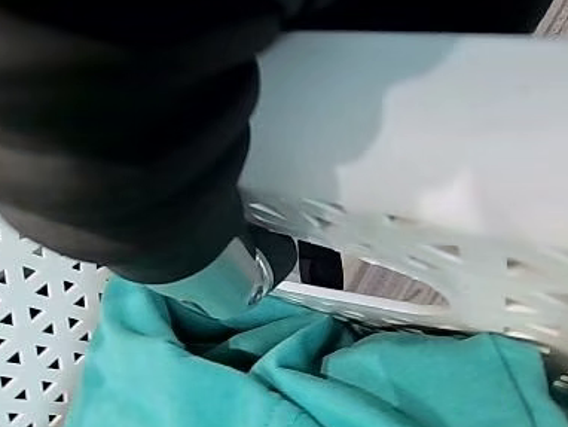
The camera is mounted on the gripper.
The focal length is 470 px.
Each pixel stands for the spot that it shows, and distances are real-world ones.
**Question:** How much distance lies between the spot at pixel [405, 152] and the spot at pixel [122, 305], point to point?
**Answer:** 14.0 cm

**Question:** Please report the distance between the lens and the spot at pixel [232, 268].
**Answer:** 8.7 cm

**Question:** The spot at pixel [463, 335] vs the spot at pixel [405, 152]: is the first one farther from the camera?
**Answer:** yes

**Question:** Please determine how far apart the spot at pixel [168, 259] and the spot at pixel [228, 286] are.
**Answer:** 1.9 cm

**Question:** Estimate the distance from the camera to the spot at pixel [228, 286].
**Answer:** 9.0 cm

